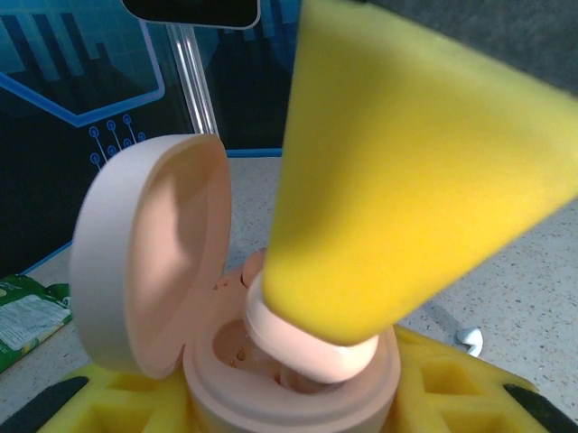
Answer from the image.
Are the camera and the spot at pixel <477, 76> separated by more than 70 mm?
No

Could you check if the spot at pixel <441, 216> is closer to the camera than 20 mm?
No

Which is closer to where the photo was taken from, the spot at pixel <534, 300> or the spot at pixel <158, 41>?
The spot at pixel <534, 300>

